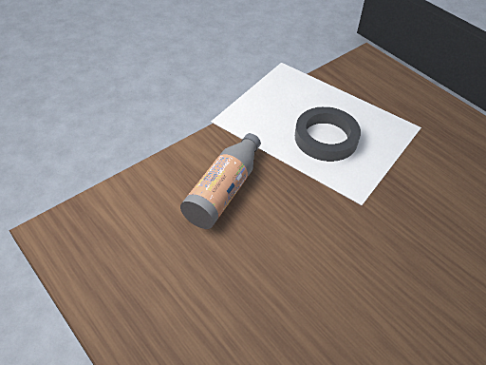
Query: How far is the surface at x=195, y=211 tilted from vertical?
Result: Approx. 0 deg
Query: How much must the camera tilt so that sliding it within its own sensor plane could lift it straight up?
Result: Approx. 50 deg
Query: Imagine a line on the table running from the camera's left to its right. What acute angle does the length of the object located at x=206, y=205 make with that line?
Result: Approx. 62 deg
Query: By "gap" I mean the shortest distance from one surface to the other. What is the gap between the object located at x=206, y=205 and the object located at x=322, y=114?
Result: Approx. 6.9 centimeters
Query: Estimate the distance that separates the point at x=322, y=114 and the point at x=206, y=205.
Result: Approx. 30.2 centimeters
